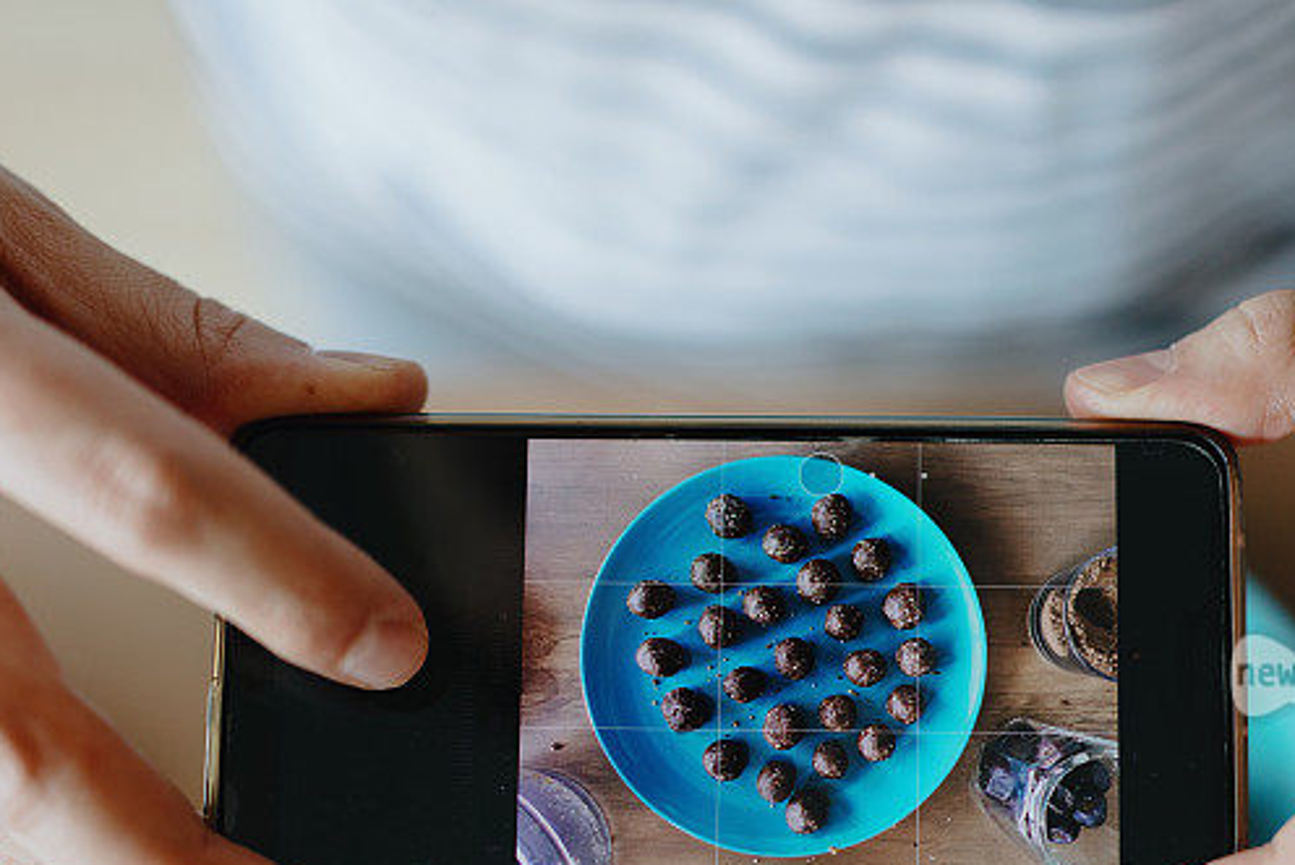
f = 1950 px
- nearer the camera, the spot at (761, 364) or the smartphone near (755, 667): The smartphone near (755, 667)
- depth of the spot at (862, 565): 30.5 centimetres
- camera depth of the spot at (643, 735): 30.0 centimetres
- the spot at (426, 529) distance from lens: 29.9 centimetres
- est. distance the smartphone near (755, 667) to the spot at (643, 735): 2.1 centimetres
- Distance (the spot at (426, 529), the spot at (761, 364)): 12.0 centimetres
